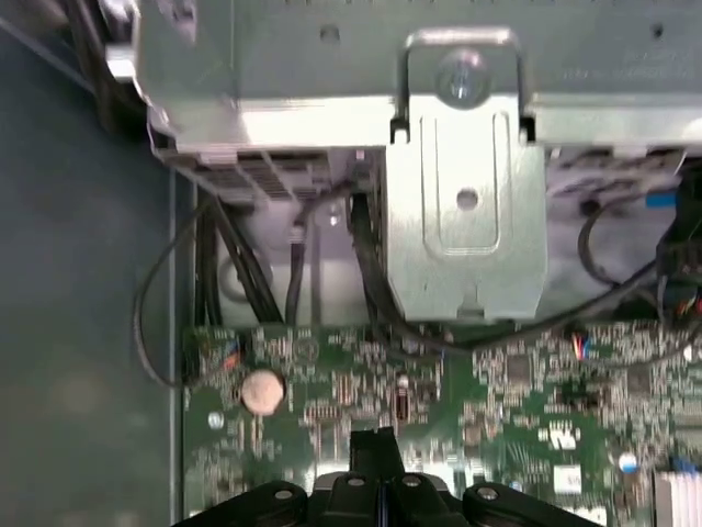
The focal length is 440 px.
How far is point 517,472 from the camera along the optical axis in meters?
0.21

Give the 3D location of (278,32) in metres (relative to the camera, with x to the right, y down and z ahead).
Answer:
(-0.022, -0.073, 0.134)

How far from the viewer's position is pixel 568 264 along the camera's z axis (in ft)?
0.74

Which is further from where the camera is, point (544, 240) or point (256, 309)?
point (256, 309)

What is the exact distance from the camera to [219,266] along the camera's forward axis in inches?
9.04

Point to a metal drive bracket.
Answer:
(466, 208)

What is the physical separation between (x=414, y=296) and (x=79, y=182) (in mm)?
113

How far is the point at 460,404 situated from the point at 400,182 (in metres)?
0.12

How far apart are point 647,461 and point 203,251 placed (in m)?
0.24

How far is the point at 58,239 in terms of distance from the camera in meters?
0.13

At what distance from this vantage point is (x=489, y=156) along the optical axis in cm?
13.2

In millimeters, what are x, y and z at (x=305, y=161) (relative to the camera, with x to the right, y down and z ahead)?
(-15, -37, 153)

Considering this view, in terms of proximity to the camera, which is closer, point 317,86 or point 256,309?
point 317,86

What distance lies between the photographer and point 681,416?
208mm

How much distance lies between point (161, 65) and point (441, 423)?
187mm

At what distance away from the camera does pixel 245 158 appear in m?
0.15

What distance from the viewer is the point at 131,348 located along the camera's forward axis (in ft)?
0.56

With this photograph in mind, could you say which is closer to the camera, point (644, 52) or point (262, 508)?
point (262, 508)
